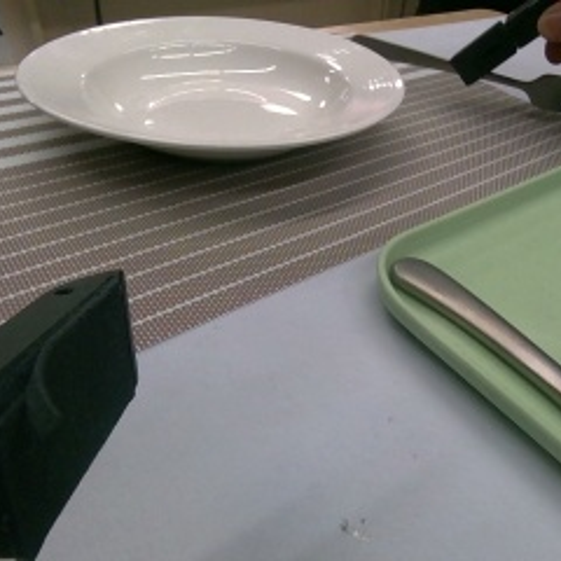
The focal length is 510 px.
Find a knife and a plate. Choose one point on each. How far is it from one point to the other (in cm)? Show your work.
Knife: at (471, 316), depth ≈ 18.5 cm
Plate: at (211, 87), depth ≈ 33.5 cm
Gap in the image plane ≈ 19.1 cm
Depth gap = 33.5 - 18.5 = 15.0 cm
Total distance = √(gap in the image plane² + depth gap²) = √(19.1² + 15.0²) = 24.3 cm
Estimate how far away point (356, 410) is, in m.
0.16
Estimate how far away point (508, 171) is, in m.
0.30
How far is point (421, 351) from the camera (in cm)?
18.4
